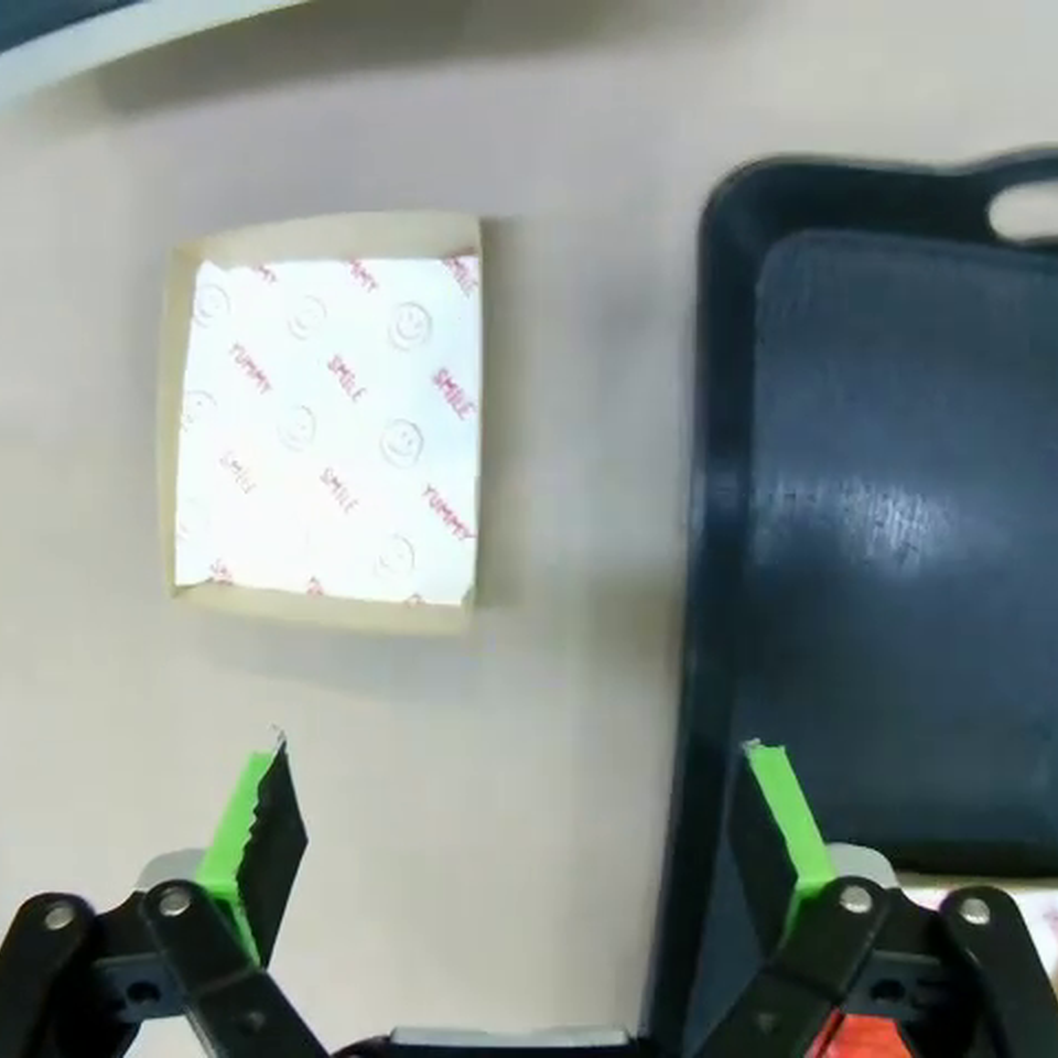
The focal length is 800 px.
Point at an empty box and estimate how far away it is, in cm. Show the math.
Location: (329, 422)
Endpoints: (314, 622), (325, 216)
Size in the image = √((325 - 314)² + (622 - 216)²) = 406 px
Real size ≈ 15.2 cm
Depth = focal length · real size / size in the image = 800 · 15.2 / 406 = 30.0 cm
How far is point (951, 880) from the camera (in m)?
0.245
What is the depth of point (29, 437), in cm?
34.8
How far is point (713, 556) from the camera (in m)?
0.249
